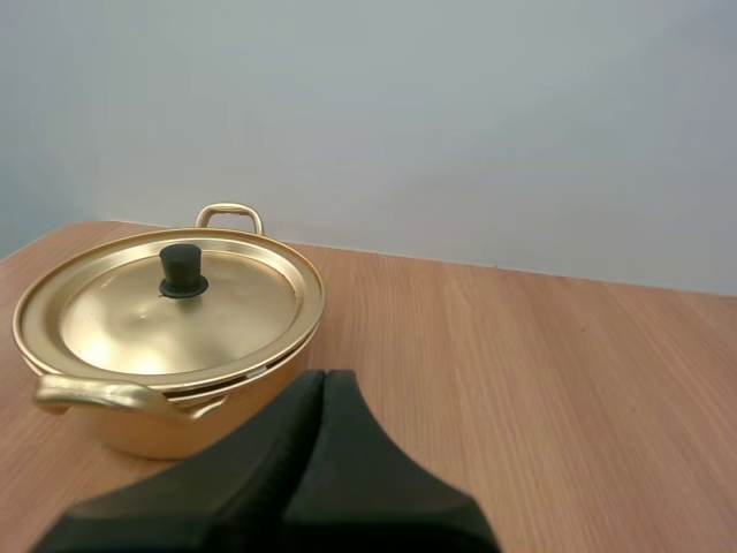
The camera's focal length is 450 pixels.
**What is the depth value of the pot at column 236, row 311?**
About 25.6 centimeters

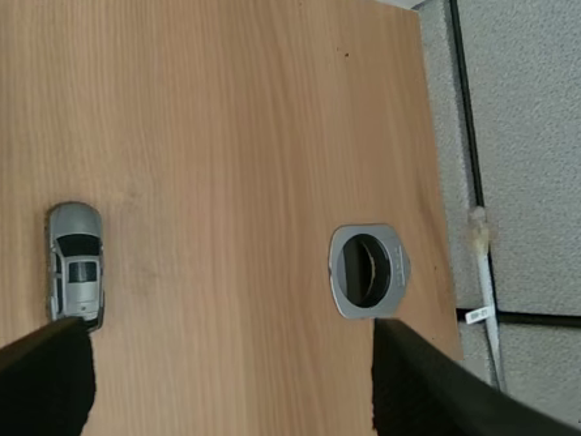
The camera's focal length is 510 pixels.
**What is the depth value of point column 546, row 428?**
About 6.7 centimeters

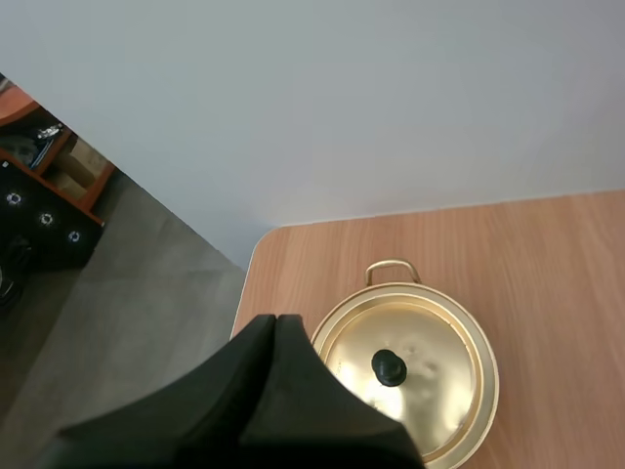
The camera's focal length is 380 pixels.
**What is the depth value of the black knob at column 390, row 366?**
About 31.0 centimeters

